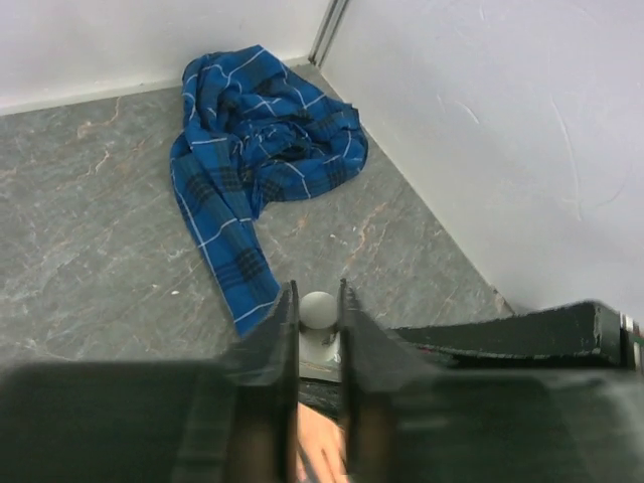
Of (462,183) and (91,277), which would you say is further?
(462,183)

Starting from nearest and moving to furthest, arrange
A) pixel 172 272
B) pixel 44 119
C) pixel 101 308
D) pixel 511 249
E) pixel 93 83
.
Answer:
pixel 101 308, pixel 172 272, pixel 44 119, pixel 93 83, pixel 511 249

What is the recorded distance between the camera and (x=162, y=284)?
52.6 cm

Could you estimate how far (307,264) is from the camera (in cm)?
62.4

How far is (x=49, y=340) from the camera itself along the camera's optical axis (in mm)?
448

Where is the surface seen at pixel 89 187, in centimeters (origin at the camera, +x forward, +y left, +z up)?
(55.2, 33.7, 7.8)

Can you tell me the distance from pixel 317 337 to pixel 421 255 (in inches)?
24.11

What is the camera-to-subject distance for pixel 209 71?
61.8 centimetres

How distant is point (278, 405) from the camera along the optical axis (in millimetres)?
63

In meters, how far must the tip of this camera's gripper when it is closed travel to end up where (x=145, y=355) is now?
0.414

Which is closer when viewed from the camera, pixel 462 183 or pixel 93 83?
pixel 93 83

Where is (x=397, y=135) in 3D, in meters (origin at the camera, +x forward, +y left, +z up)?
(0.837, -0.149, 0.229)

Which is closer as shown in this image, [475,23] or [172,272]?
[172,272]

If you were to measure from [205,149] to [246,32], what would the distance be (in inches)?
12.76

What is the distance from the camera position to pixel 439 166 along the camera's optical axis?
79.2 centimetres

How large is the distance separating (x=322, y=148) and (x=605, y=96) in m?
0.435

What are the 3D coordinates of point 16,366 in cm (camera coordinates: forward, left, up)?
(42.6, 34.0, -13.5)

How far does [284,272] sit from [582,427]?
1.896 feet

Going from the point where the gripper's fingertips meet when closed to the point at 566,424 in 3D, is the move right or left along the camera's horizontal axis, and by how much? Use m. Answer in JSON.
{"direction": "right", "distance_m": 0.021}

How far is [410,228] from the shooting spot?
74.4cm

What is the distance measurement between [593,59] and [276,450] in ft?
2.221

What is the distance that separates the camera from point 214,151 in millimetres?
557

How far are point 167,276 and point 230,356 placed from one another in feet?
1.616

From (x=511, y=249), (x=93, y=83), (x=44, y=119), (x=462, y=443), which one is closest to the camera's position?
(x=462, y=443)

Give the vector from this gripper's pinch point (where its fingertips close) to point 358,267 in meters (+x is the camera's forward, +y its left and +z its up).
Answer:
(0.508, -0.053, -0.021)

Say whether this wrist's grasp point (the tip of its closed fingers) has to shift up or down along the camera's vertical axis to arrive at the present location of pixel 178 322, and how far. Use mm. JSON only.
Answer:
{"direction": "down", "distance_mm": 85}

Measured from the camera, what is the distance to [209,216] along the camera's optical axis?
55.0 cm
